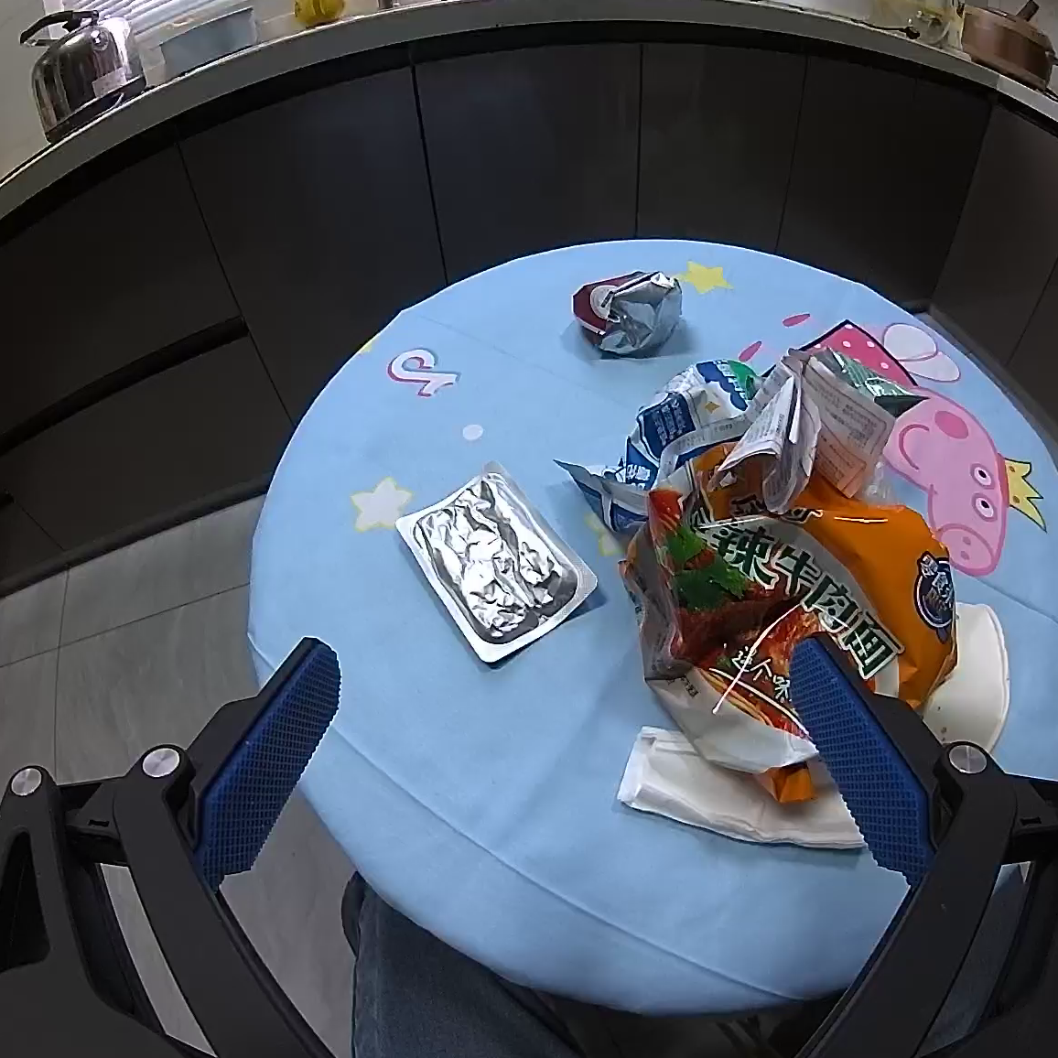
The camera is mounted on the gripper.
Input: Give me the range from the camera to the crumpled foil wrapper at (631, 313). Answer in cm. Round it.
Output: around 37 cm
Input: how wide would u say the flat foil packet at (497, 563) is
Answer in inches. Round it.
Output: around 3 in
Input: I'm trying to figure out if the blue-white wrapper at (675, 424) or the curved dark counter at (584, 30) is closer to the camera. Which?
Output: the blue-white wrapper
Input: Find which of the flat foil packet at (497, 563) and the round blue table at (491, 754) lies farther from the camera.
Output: the flat foil packet
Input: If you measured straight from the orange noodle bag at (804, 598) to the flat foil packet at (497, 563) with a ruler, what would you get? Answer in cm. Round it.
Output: around 15 cm
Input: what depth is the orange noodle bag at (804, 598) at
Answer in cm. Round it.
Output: around 21 cm
